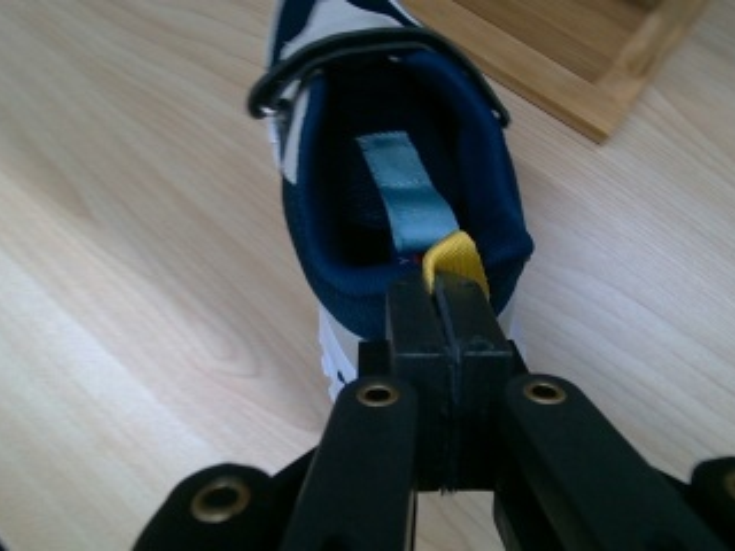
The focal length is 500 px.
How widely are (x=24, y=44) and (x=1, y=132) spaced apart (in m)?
0.055

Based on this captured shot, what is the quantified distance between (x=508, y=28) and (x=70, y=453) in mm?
294

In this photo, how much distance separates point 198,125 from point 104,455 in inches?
6.45

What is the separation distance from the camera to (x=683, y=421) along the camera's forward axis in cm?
20.4

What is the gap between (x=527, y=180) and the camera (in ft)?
0.786

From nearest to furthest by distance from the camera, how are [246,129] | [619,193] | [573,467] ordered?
[573,467] < [619,193] < [246,129]

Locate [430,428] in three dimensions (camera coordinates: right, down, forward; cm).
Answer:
(1.0, 2.4, 7.9)

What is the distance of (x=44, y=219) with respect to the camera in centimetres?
25.3

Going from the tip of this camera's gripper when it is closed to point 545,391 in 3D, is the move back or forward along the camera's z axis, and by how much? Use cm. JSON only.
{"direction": "back", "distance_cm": 4.0}

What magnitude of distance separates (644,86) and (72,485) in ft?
1.058

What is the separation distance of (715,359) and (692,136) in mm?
109

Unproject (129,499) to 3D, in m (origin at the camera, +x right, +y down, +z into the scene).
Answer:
(-0.100, 0.095, 0.214)

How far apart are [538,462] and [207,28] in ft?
0.957

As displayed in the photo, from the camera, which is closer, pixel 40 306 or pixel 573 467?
pixel 573 467

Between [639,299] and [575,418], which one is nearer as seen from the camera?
[575,418]

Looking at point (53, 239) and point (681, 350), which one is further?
point (53, 239)

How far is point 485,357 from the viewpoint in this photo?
0.078 metres

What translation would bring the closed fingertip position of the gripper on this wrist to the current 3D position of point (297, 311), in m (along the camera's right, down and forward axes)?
(-0.045, 0.010, 0.118)

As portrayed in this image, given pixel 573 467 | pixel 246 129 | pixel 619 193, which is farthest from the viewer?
pixel 246 129

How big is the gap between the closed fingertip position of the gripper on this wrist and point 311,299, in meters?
0.126

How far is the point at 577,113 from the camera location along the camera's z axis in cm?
23.9

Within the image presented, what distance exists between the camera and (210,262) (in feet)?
0.788

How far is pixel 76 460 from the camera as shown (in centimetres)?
22.0

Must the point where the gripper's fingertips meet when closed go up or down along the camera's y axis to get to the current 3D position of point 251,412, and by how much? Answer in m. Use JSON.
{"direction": "down", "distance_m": 0.053}

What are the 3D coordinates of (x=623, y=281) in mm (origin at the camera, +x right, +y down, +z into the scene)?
(117, 3, 222)

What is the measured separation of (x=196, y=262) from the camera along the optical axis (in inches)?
9.48

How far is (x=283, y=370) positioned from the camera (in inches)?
8.80
